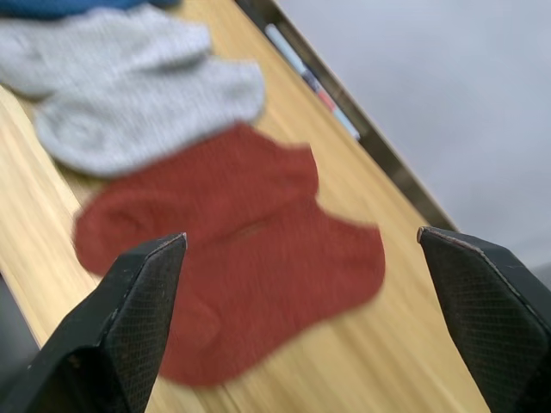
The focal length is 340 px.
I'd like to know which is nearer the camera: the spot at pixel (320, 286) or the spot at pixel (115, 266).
spot at pixel (115, 266)
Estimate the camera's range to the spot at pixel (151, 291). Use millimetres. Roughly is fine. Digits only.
76
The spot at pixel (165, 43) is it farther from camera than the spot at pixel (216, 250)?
yes
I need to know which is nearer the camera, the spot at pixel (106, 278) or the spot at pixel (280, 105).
spot at pixel (106, 278)
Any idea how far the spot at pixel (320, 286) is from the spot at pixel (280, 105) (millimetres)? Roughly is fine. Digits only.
176
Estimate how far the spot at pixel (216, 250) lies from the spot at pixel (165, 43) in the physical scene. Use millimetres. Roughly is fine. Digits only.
197
